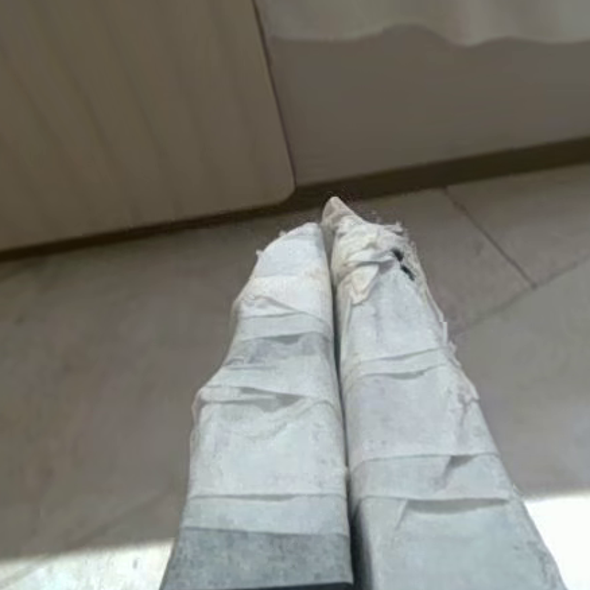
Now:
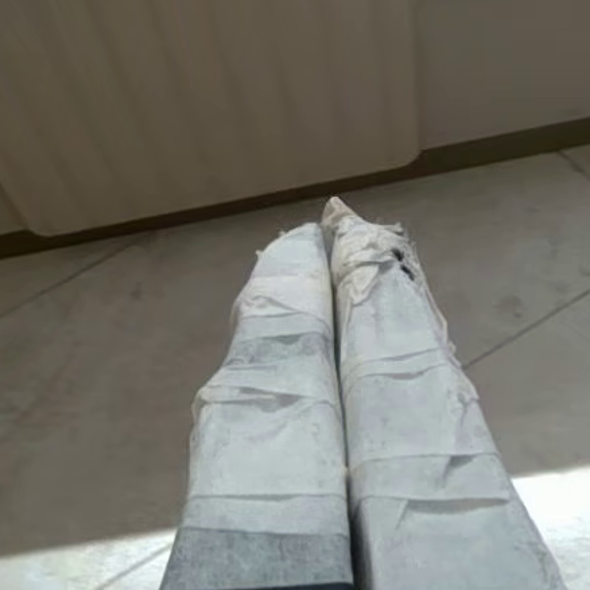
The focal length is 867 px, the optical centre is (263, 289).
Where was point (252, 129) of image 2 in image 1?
[122, 164]
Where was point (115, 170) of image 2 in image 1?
out of view
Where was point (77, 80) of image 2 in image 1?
out of view
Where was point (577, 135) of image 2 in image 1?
[458, 174]
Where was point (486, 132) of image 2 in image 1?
[365, 170]
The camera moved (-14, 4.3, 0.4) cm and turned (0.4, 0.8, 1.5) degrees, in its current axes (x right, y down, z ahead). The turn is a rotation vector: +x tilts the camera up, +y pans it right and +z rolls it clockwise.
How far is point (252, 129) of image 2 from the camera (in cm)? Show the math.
Match in image 1: (122, 164)
Lens distortion: small
Corrected for the turn = (122, 164) rotated by (-0.4, -0.8, -1.5) degrees = (107, 174)
Disparity in x = 107 − 252 = -145 px
Pixels from centre = 107 − 263 = -156 px
Depth = (focal length × move right − pixels from centre × move ahead) ÷ disparity = (867 × (-14) − (-156) × 0.4) ÷ (-145) = (-12138 − (-62.4)) ÷ (-145) = -12075.6 ÷ (-145) = 83.3 cm
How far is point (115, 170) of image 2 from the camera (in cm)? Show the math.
Match in image 1: out of view, so can't triangulate
Estimated depth ≈ 85.9 cm
